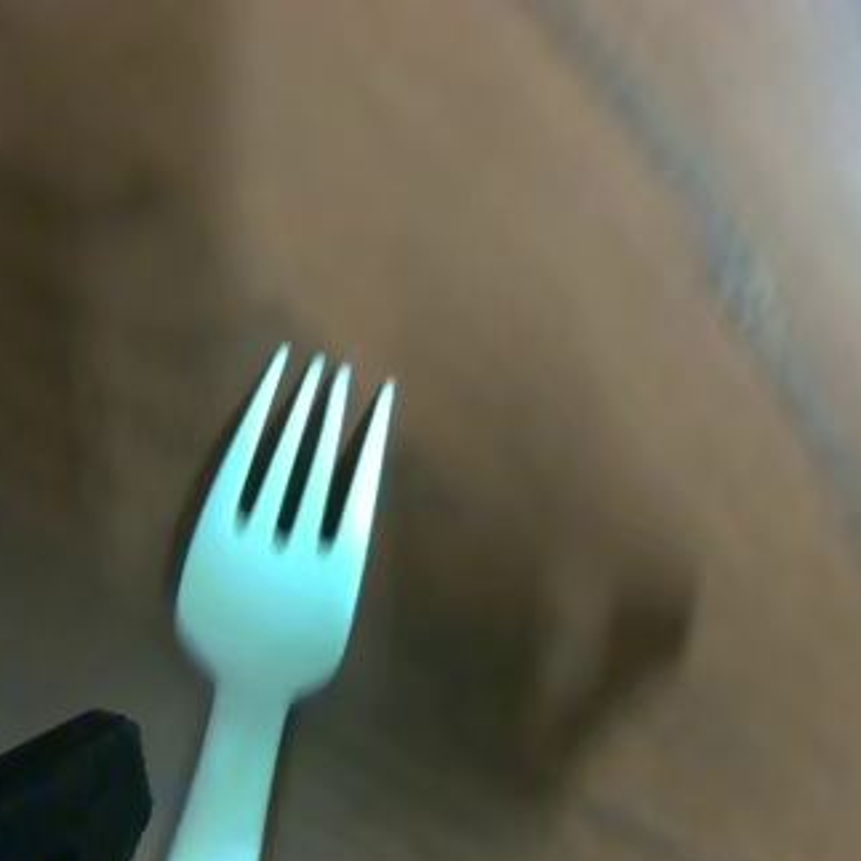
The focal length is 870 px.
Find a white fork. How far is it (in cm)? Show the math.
Pixel: (273, 582)
Opposite edges: (187, 646), (330, 679)
Apparent size = √((330 - 187)² + (679 - 646)²) = 147 px
Actual size ≈ 2.3 cm
Depth = focal length · actual size / apparent size = 870 · 2.3 / 147 = 13.6 cm
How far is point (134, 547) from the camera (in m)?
0.136
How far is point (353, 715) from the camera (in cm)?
14.6
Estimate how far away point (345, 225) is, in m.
0.111
